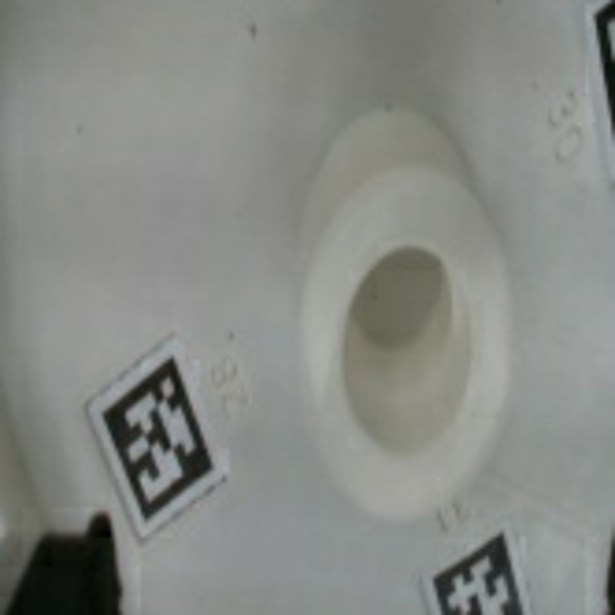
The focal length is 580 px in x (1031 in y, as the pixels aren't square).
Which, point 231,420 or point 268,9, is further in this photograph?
point 231,420

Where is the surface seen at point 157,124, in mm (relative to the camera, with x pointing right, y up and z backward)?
(-33, 23, -128)

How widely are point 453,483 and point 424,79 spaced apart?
0.049 meters

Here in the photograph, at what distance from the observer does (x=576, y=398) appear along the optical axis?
0.470 feet

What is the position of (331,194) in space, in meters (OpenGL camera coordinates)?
(0.005, 0.013, -0.115)

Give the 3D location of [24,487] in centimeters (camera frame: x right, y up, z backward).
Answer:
(-6.8, -2.4, -14.4)

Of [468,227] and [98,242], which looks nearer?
[468,227]

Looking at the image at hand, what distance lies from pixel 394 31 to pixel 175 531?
88 mm

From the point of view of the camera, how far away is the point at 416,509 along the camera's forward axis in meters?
0.119

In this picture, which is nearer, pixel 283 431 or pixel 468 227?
pixel 468 227

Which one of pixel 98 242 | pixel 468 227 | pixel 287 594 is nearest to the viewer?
pixel 468 227

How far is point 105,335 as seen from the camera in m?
0.139

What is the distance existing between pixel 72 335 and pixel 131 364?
14 millimetres

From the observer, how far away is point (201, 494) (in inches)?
5.89

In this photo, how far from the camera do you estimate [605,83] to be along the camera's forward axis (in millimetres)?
126

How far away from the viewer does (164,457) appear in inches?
5.79

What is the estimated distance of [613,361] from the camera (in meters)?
0.141

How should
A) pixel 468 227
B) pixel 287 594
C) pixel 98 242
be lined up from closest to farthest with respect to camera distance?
pixel 468 227
pixel 98 242
pixel 287 594

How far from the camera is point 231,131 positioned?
0.129m

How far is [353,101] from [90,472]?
3.24 inches

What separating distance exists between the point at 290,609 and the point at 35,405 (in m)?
0.070

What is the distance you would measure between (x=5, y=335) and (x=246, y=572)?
2.63 inches

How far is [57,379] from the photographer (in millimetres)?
142
